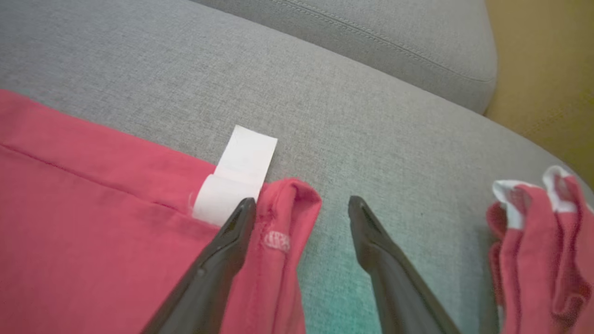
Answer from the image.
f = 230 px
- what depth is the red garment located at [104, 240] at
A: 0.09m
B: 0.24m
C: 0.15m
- A
